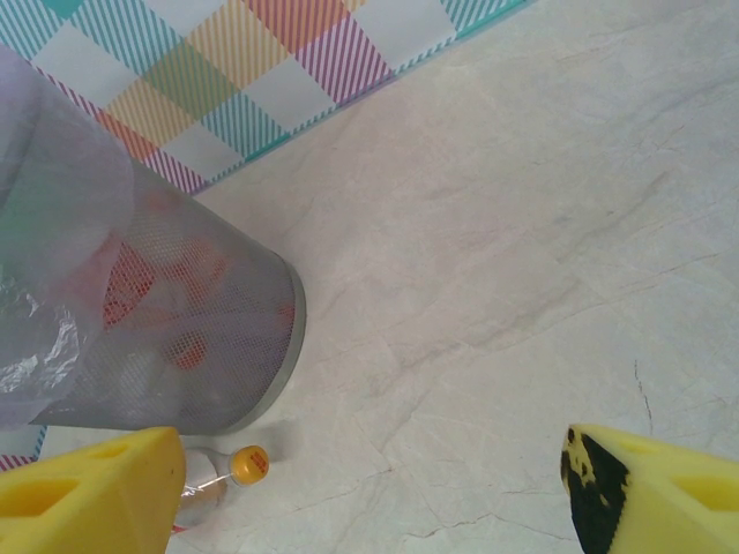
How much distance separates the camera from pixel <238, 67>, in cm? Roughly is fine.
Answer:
55 cm
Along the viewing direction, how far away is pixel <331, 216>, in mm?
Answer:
505 mm
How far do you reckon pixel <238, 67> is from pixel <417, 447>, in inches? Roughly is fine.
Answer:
19 in
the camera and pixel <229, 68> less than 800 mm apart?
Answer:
Yes
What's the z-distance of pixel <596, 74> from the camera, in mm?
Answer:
381 mm
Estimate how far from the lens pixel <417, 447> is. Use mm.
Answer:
346 mm
